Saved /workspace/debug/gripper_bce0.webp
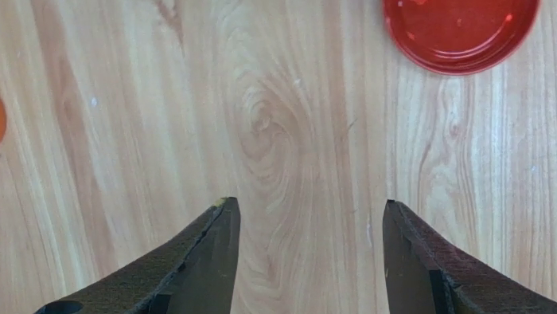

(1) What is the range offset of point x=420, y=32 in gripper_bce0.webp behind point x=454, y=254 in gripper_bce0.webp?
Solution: 12.1 centimetres
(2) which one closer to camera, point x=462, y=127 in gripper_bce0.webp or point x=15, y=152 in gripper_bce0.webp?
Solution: point x=462, y=127 in gripper_bce0.webp
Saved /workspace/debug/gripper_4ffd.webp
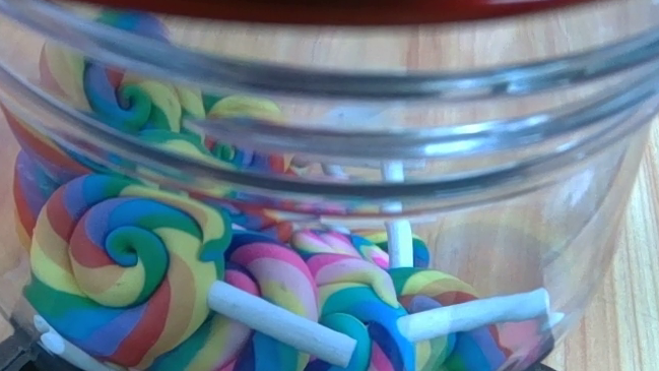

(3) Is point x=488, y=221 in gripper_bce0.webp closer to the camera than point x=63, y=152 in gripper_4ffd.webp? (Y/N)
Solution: N
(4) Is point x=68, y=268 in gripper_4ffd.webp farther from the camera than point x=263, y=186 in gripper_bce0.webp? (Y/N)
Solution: N
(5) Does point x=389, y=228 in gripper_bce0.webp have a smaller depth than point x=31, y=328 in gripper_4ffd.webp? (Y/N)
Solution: N
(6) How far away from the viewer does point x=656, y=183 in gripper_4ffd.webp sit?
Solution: 20.3 centimetres
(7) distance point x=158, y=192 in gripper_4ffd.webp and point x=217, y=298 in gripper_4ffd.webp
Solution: 1.4 centimetres
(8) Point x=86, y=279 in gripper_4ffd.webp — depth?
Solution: 7.3 centimetres
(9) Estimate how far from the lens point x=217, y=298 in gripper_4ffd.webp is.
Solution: 7.2 centimetres
